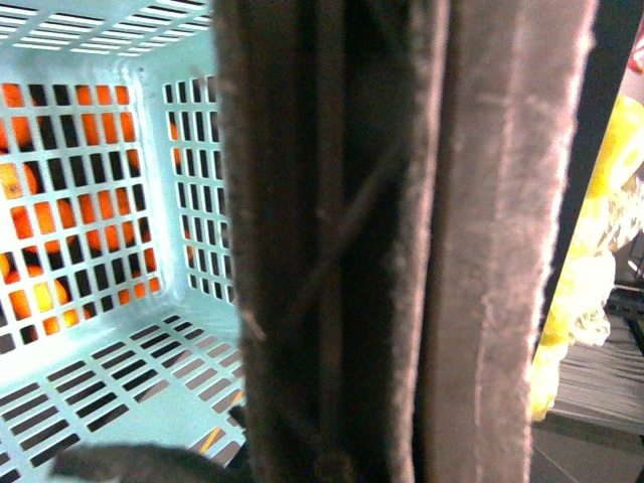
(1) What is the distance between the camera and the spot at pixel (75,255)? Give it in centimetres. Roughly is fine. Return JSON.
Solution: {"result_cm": 30}
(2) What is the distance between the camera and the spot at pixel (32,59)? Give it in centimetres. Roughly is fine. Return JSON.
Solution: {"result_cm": 26}
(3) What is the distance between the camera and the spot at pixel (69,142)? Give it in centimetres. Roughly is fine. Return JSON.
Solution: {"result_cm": 28}
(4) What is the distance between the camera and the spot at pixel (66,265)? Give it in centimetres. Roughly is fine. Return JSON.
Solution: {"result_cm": 30}
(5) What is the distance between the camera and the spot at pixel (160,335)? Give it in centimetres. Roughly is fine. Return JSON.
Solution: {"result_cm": 34}
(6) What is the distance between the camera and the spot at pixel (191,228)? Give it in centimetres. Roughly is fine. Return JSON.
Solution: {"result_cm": 35}
